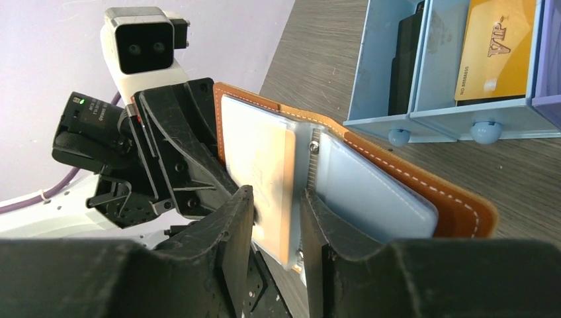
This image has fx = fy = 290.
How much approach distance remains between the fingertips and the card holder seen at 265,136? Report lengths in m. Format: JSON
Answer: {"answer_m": 0.02}
